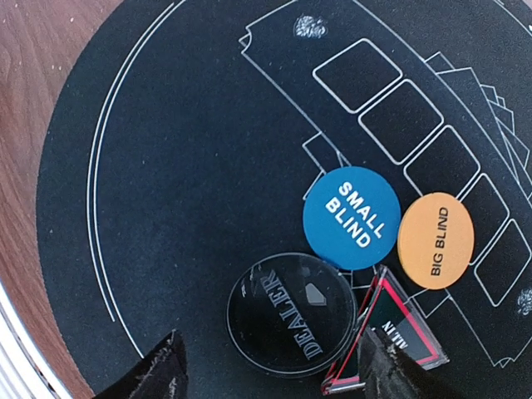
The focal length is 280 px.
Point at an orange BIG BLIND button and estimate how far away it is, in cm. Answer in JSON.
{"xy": [435, 241], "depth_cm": 12.3}
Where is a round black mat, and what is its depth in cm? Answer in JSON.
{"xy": [166, 167], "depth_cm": 13.7}
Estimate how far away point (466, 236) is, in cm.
12.4
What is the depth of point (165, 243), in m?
0.132
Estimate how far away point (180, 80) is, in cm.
14.4
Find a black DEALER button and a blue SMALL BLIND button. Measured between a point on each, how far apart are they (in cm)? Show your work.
Black DEALER button: at (291, 314), depth ≈ 12.3 cm
Blue SMALL BLIND button: at (357, 218), depth ≈ 12.7 cm
Difference in the image plane ≈ 5.4 cm
Depth difference = 12.7 − 12.3 = 0.4 cm
Straight-line distance = √(difference in the image plane² + depth difference²) = √(5.4² + 0.4²) = 5.4 cm
